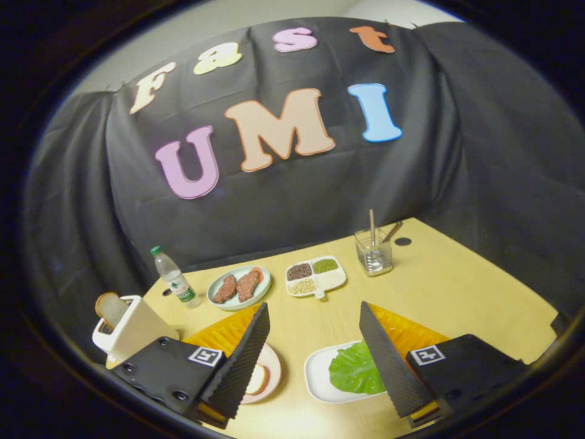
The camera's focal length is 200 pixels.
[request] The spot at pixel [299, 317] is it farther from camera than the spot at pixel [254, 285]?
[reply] no
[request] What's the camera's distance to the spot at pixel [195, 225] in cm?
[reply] roughly 83.0 cm
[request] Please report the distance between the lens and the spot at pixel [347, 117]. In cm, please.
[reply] roughly 68.2 cm
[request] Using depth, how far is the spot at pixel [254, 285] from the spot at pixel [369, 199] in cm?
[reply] roughly 58.0 cm
